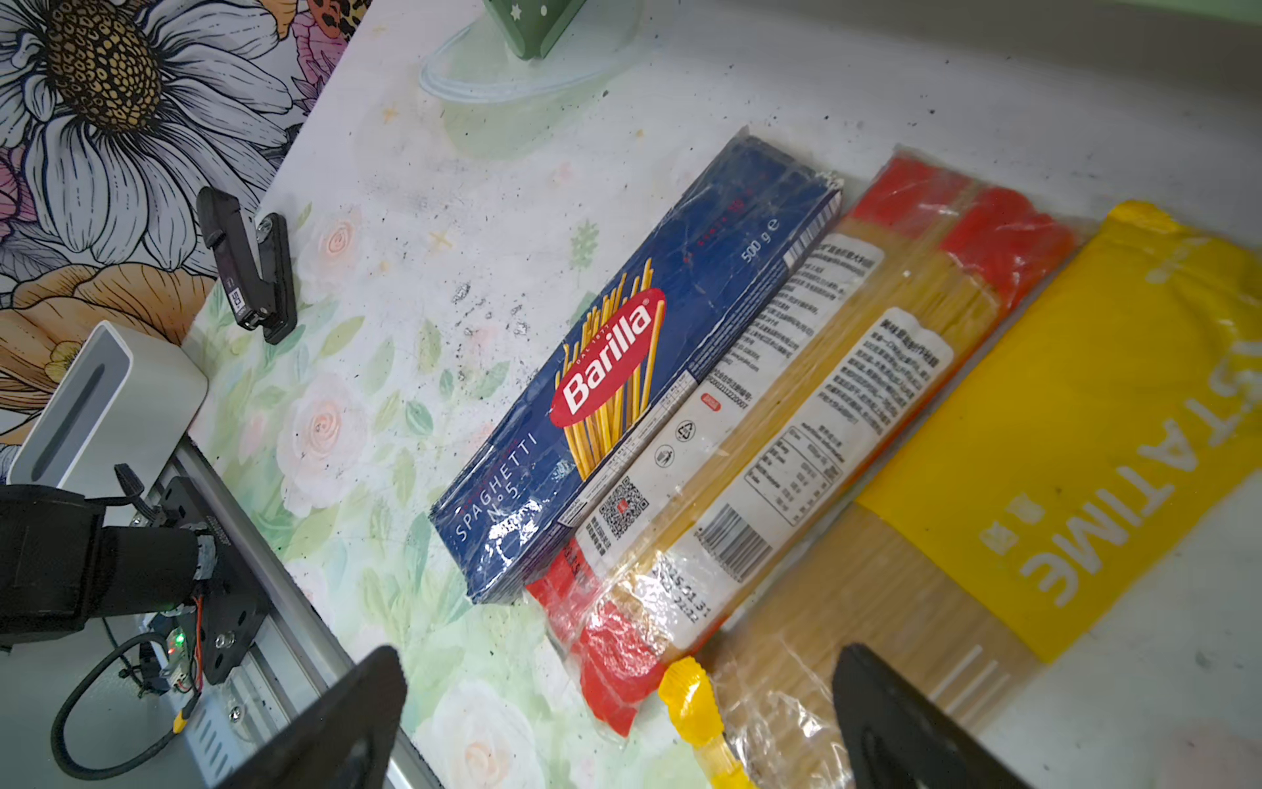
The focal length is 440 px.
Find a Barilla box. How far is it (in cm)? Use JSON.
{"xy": [720, 253], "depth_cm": 21.6}
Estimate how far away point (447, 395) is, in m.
0.32
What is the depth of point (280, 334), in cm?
41.9
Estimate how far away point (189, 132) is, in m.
0.49
